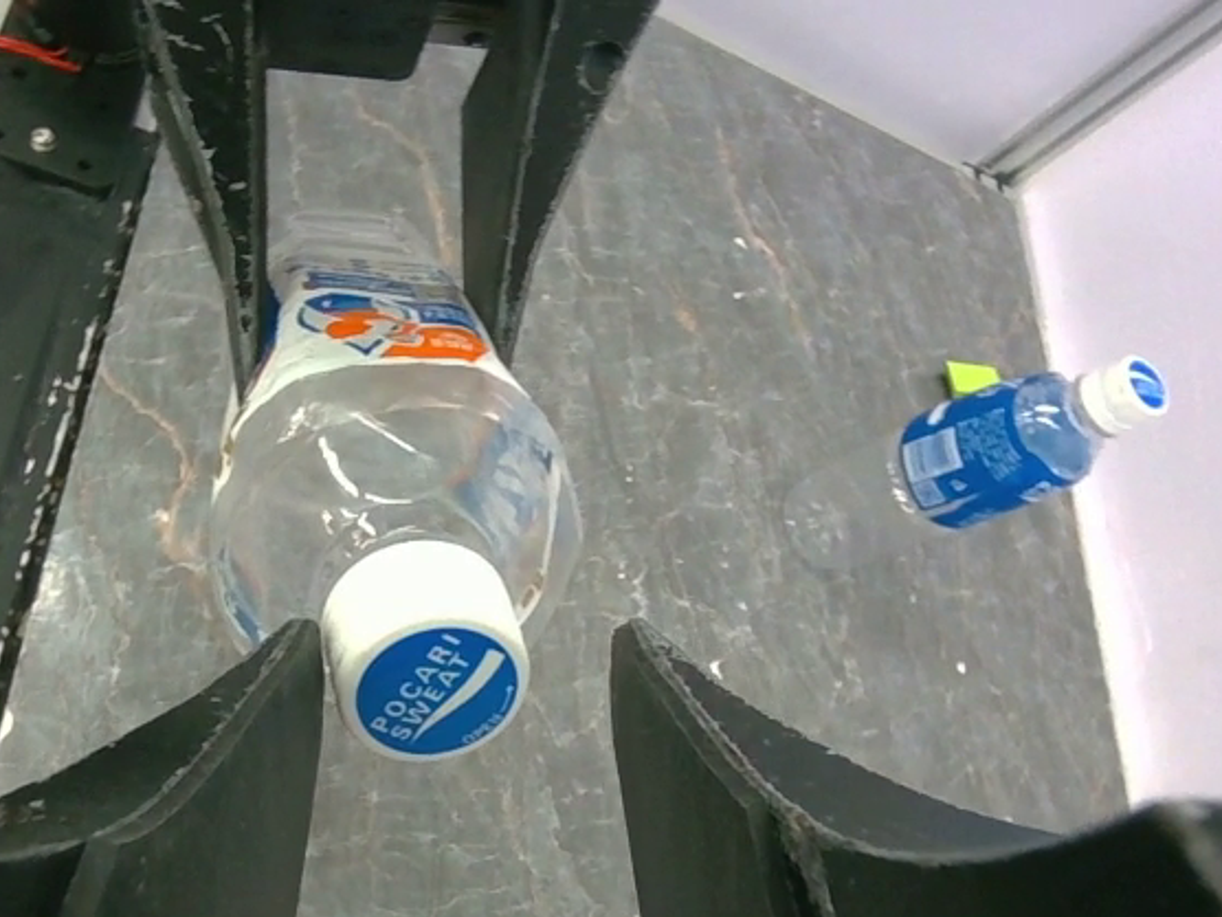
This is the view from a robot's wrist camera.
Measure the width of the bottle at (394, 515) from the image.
about 6.8 centimeters
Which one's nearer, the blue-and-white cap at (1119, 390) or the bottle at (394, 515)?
the bottle
